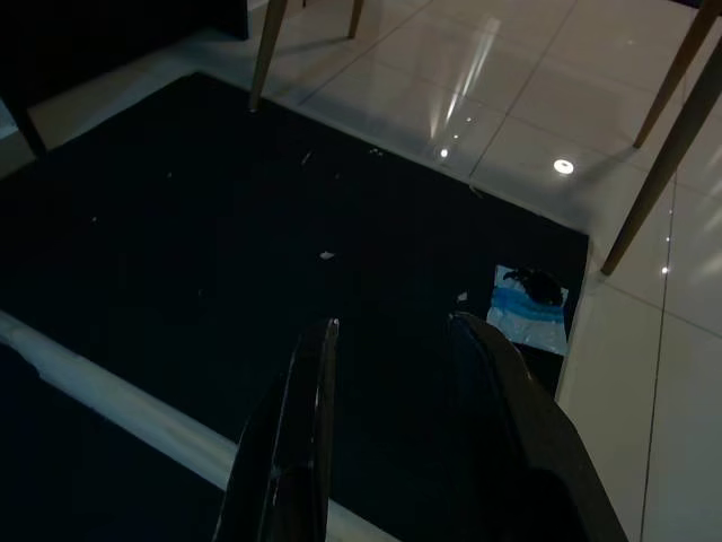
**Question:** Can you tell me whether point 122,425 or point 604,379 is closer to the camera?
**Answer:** point 122,425

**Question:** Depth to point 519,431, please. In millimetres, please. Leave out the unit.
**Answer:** 69

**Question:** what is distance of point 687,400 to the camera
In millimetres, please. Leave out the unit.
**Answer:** 894

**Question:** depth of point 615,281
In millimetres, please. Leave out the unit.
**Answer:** 1078

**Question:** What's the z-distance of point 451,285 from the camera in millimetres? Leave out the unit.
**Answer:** 977

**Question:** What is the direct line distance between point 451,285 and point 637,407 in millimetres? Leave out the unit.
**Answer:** 419

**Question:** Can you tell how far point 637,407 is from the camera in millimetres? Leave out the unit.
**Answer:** 877

